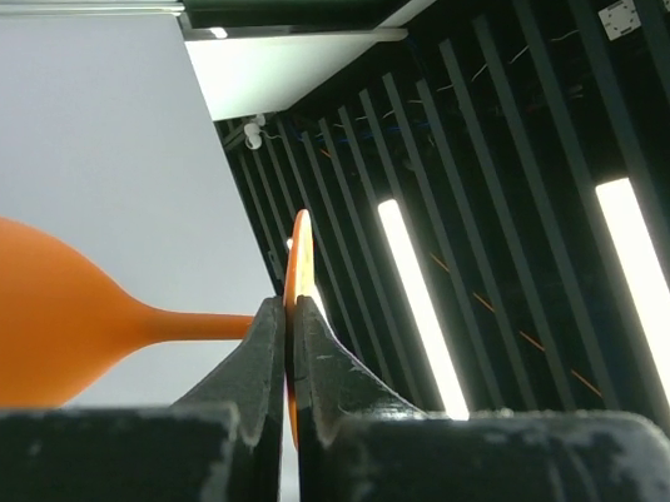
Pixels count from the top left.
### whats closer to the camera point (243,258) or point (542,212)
Point (243,258)

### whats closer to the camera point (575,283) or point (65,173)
Point (65,173)

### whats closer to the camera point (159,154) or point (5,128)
Point (5,128)

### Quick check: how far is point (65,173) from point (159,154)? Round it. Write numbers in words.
Seven inches

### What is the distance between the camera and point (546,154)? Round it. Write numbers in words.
Seventy inches

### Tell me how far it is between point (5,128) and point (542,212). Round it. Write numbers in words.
Sixty-one inches

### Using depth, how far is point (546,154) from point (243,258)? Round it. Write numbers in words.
Forty-six inches

